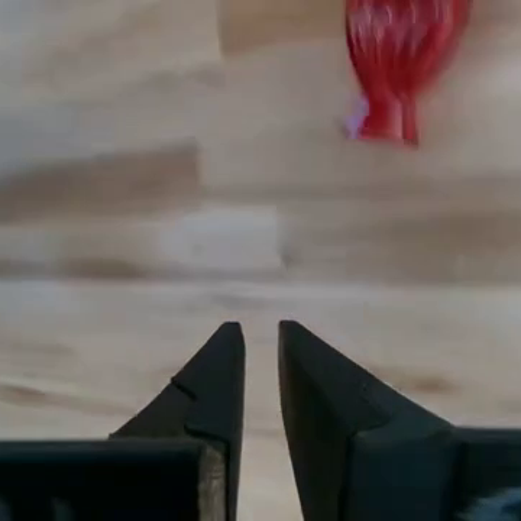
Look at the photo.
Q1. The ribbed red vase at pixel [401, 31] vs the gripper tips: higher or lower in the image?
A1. Higher.

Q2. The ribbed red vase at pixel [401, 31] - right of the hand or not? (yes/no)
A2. Yes.

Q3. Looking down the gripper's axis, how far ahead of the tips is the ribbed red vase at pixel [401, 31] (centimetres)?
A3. 11.4

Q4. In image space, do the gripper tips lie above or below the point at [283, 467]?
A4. Above.

